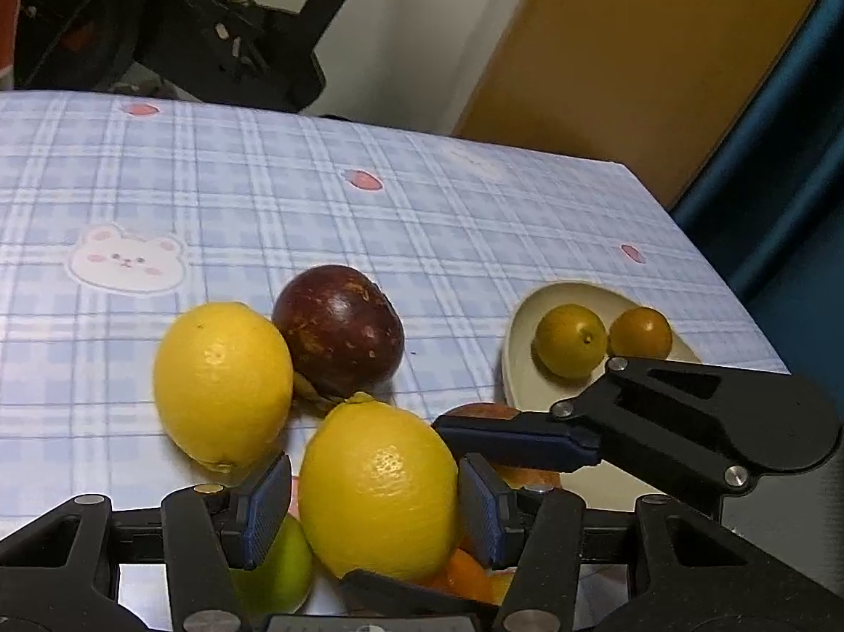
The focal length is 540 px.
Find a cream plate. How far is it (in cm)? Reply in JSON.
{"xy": [533, 390], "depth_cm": 28.8}
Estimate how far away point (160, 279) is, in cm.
25.8
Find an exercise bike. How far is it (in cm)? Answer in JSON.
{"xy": [92, 13], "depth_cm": 82.3}
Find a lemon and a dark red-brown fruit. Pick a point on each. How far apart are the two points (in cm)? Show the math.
Lemon: pixel (222, 377), depth ≈ 17.8 cm
Dark red-brown fruit: pixel (335, 318), depth ≈ 21.2 cm
Offset in the image plane ≈ 4.2 cm
Depth offset = 21.2 - 17.8 = 3.4 cm
Distance = √(offset in the image plane² + depth offset²) = √(4.2² + 3.4²) = 5.4 cm
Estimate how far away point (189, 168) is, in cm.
32.2
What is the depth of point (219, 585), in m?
0.068
